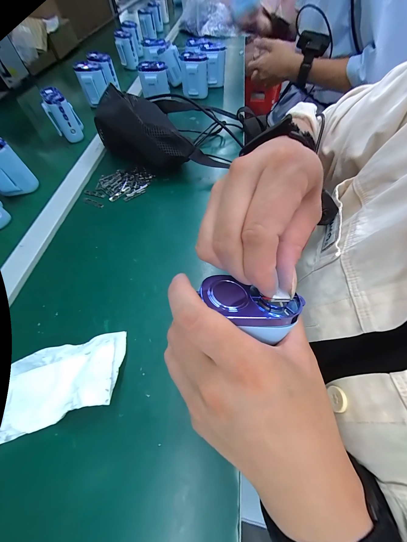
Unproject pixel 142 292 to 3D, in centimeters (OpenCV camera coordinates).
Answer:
(-8.0, 2.8, 26.7)

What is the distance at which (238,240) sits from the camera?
0.368 feet

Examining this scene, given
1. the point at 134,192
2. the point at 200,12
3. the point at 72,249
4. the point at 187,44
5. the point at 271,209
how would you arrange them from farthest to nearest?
the point at 200,12 > the point at 187,44 > the point at 134,192 > the point at 72,249 > the point at 271,209

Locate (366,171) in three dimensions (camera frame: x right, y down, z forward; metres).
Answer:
(0.145, -0.089, 0.181)

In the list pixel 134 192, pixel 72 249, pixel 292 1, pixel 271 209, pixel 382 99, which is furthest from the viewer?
pixel 292 1

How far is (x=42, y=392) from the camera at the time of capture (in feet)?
0.65

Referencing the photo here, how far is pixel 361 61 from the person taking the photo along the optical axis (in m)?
0.44

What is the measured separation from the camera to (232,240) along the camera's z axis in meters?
0.11

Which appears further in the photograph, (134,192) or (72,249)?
(134,192)

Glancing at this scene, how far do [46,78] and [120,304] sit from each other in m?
1.03

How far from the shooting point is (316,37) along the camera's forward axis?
0.47m

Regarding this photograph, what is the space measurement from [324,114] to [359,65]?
36.3 centimetres

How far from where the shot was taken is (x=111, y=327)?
0.785 ft

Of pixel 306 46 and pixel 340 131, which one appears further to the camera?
pixel 306 46

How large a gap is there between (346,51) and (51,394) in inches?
34.00

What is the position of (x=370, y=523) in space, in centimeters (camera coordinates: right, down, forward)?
(7.9, 11.9, 9.5)

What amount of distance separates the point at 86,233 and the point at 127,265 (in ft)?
0.33

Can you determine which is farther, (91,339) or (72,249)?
(72,249)

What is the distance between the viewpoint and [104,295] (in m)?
0.27

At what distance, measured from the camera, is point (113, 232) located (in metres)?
0.32

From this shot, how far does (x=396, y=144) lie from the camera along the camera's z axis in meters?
0.16

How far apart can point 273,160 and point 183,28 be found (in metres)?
1.27

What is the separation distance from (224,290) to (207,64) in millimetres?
651
